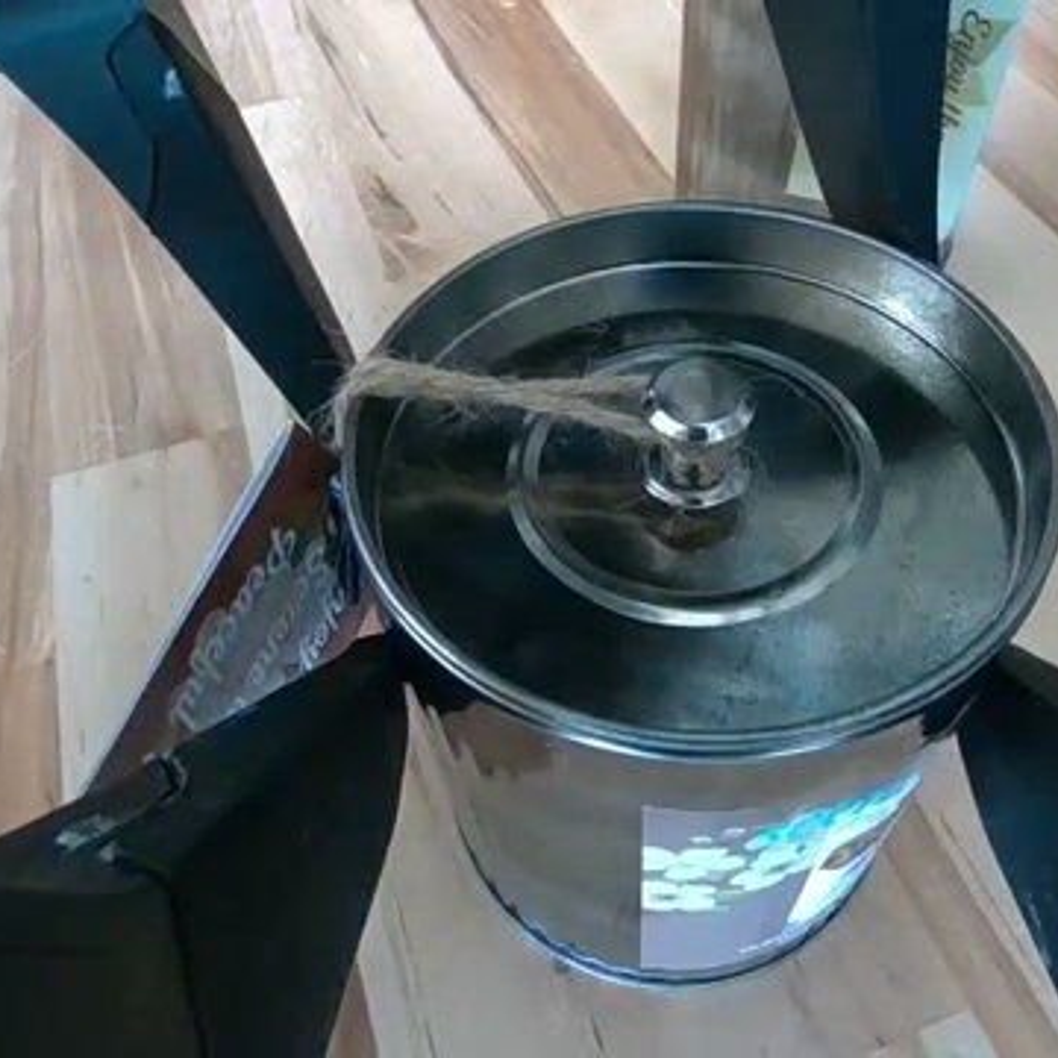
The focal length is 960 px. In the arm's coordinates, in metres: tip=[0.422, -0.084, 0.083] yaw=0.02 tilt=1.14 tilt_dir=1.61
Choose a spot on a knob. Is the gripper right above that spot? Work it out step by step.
Knob: pixel (686, 427)
Spot straight below the gripper: (687, 702)
Error right in the image: about 0.000 m
Error up in the image: about 0.013 m
Image right, in the arm's axes = (cos(yaw), sin(yaw)) = (cos(0.02), sin(0.02)) = (1.000, 0.020)
Image up, in the arm's axes = (-sin(yaw), cos(yaw)) = (-0.020, 1.000)
Move = error right * image right + error up * image up = 0.000 * (1.000, 0.020) + 0.013 * (-0.020, 1.000) = (0.000, 0.013) m
New position = tip + move = (0.422, -0.084) + (0.000, 0.013) = (0.422, -0.071) m
Length of the move = sqrt(0.000^2 + 0.013^2) = 0.013 m
Lined up (within 0.02 m)? 0.013 < 0.02, so yes
